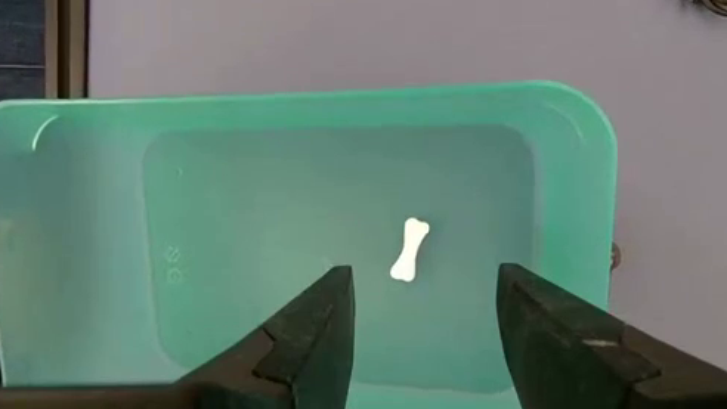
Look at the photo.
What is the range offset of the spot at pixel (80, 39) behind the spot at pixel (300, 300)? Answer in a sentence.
Taking the spot at pixel (300, 300) as the reference, the spot at pixel (80, 39) is farther away by 131 mm.

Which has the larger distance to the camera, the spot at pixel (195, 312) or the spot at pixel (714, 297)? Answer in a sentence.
Comparing the spot at pixel (195, 312) with the spot at pixel (714, 297), the object at greater depth is the spot at pixel (195, 312).

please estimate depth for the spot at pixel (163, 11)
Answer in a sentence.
Along the camera's viewing axis, the spot at pixel (163, 11) is 207 mm out.

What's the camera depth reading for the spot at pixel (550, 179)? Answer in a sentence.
The distance from the camera to the spot at pixel (550, 179) comes out to 177 mm.

